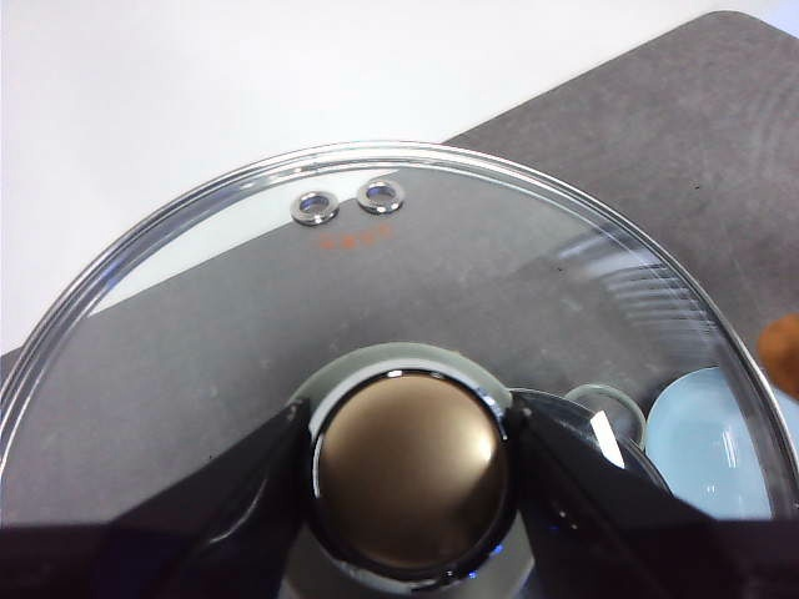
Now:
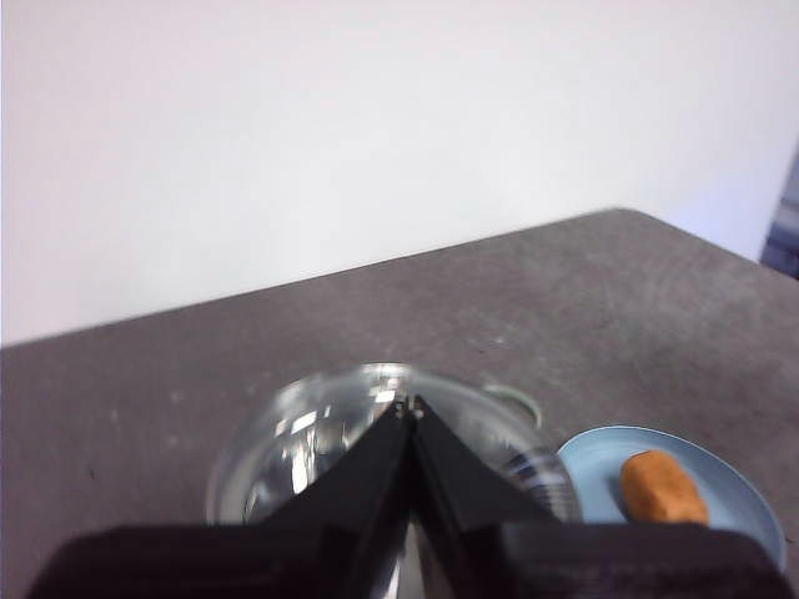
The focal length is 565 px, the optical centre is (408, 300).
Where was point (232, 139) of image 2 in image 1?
[255, 58]
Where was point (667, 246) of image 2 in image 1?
[777, 71]
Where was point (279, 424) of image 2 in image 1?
hidden
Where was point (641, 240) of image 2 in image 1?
[745, 64]
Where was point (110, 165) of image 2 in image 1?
[132, 124]
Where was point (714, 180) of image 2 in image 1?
out of view
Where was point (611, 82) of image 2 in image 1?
out of view
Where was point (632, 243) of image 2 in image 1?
[734, 72]
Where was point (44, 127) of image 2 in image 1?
[50, 105]
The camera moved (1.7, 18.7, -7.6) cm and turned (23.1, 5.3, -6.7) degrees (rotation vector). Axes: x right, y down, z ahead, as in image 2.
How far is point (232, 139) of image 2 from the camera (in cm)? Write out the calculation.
Match in image 1: (255, 58)
Lens distortion: small
Corrected for the turn = (255, 58) rotated by (-23.1, -5.3, 6.7) degrees = (228, 278)
Disparity in y = 278 - 139 = 139 px
Pixels from centre = 278 - 300 = -22 px
Depth = (focal length × move down - pixels from centre × move ahead) / disparity = (565 × 18.7 - (-22) × (-7.6)) / 139 = (10565.5 - 167.2) / 139 = 10398.3 / 139 = 74.8 cm
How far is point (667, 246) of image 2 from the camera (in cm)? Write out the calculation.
Match in image 1: (777, 71)
Lens distortion: small
Corrected for the turn = (777, 71) rotated by (-23.1, -5.3, 6.7) degrees = (696, 351)
Disparity in y = 351 - 246 = 105 px
Pixels from centre = 351 - 300 = 51 px
Depth = (focal length × move down - pixels from centre × move ahead) / disparity = (565 × 18.7 - 51 × (-7.6)) / 105 = (10565.5 - (-387.6)) / 105 = 10953.1 / 105 = 104.3 cm
